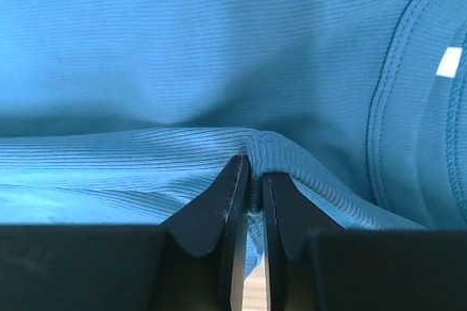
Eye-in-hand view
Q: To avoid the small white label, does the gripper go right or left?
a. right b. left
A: b
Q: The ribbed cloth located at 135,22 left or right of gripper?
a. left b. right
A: a
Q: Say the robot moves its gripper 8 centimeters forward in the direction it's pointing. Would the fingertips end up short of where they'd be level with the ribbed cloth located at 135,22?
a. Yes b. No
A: b
